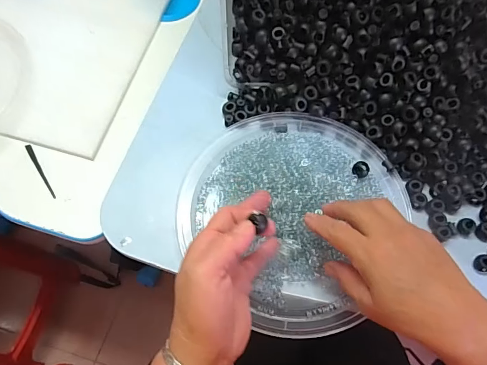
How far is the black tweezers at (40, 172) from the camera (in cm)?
50.0
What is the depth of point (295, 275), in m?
0.382
